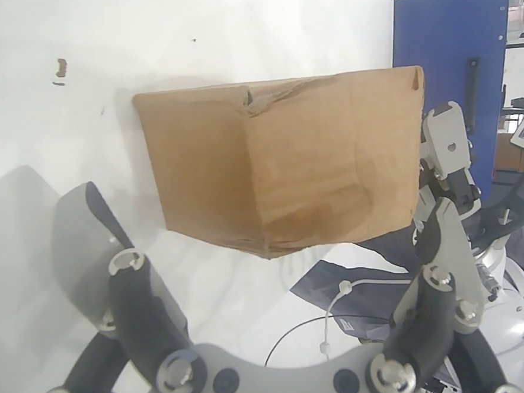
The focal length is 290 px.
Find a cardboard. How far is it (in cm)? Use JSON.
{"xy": [275, 168], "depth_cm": 11.5}
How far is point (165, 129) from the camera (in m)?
0.138
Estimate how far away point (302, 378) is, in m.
0.061
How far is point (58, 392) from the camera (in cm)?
6.4
